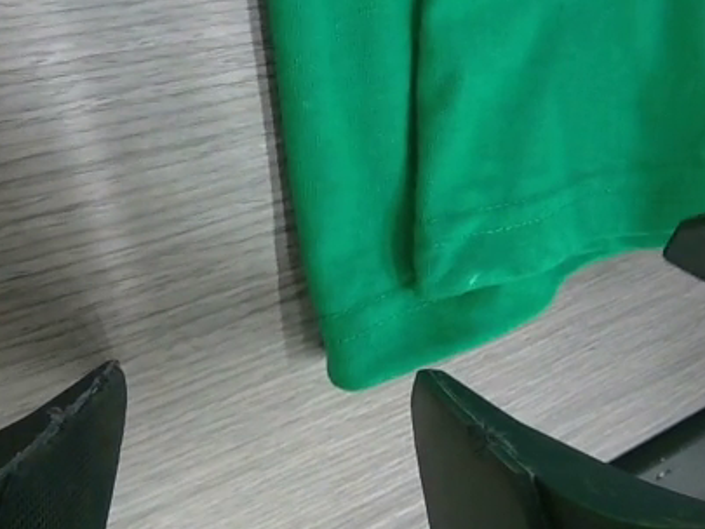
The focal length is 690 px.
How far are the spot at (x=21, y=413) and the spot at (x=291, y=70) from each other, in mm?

About 94 millimetres, straight-line.

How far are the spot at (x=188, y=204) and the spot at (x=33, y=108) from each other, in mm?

About 37 millimetres, straight-line.

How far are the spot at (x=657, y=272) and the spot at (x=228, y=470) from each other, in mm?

About 175 millimetres, straight-line.

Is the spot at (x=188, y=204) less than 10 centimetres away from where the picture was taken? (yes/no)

No.

